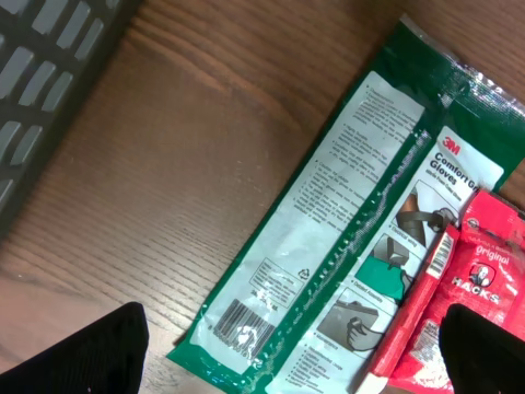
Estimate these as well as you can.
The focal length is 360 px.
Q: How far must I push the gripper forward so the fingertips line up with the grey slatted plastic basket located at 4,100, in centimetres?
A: Approx. 9.9 centimetres.
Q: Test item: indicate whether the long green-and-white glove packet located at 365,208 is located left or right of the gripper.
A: Right.
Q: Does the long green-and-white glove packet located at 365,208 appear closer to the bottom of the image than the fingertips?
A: No.
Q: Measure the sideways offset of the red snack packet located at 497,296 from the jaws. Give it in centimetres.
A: 14.6 centimetres right.
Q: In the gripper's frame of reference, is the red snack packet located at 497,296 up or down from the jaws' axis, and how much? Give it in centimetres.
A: 10.0 centimetres down.
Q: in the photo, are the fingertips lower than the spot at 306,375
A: No.
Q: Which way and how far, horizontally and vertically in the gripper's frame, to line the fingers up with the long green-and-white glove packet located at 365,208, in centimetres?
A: 5.5 centimetres right and 4.9 centimetres down.
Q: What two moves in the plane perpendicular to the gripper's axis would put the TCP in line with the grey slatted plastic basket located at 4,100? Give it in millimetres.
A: 136 millimetres left and 40 millimetres up.
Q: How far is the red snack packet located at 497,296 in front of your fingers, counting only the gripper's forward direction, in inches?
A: Approx. 4.8 inches.
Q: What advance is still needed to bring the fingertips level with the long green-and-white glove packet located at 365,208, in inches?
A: Approx. 6.2 inches.
